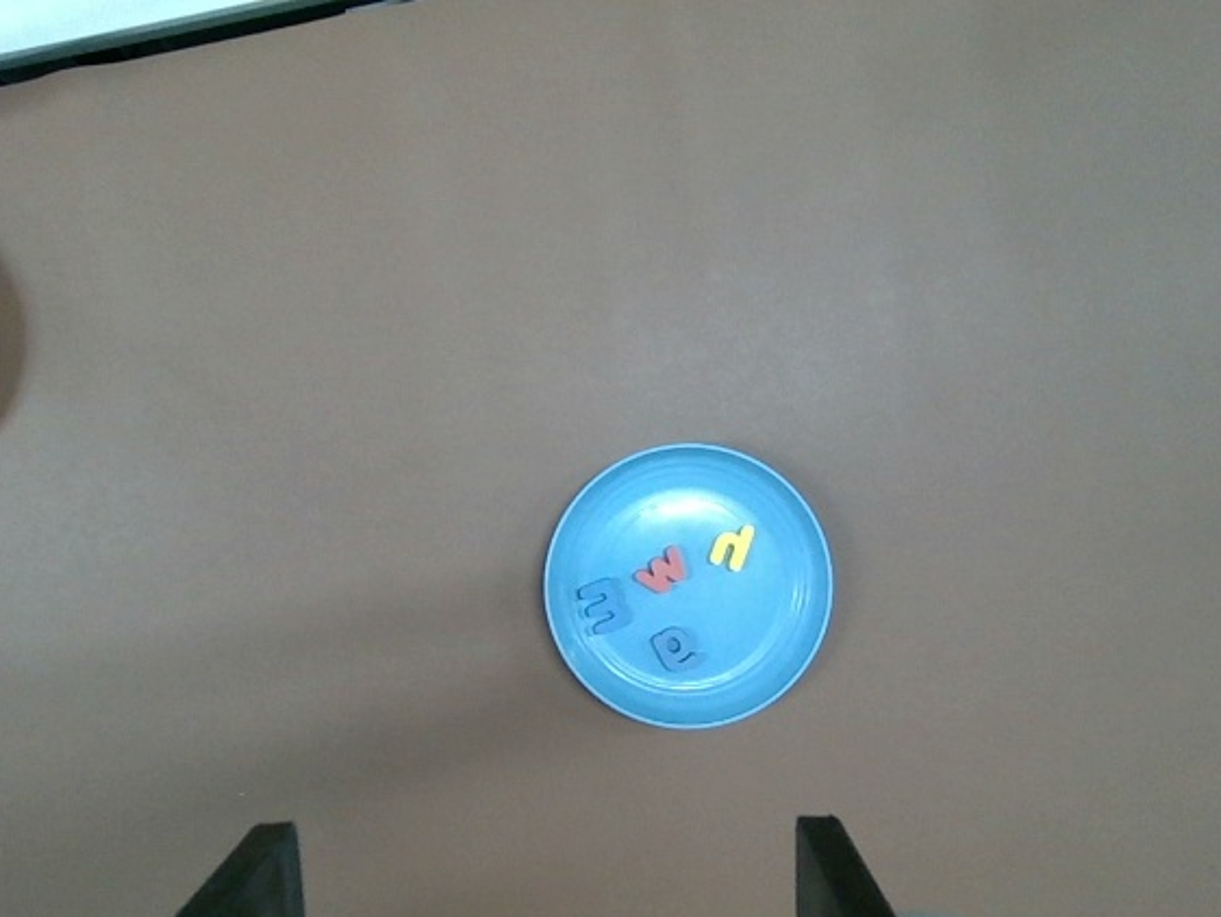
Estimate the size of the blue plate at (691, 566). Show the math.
True size: about 19.8 cm
Opposite edges: (544, 586), (833, 586)
Size in the image = 833 - 544 = 289 px
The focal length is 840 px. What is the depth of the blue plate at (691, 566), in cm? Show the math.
Distance = focal length * true size / size in the image = 840 * 19.8 / 289 = 57.6 cm
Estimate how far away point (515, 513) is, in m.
0.598
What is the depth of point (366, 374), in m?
0.592
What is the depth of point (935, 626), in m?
0.599
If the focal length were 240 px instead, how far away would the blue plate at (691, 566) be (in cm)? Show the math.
Distance = focal length * true size / size in the image = 240 * 19.8 / 289 = 16.4 cm
